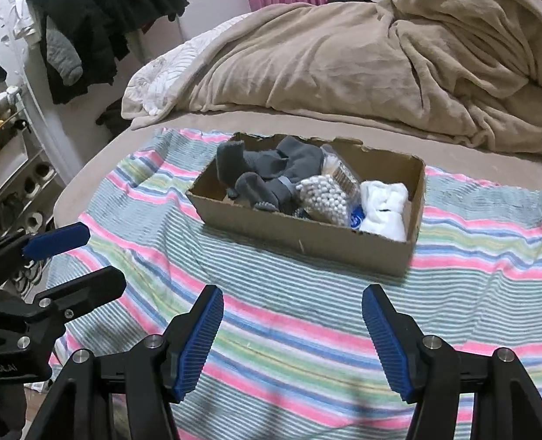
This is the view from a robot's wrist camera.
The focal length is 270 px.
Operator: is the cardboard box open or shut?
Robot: It's open at the top.
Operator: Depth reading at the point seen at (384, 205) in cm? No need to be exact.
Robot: 25
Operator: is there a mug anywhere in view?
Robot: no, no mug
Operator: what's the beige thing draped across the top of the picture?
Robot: a blanket, bunched up
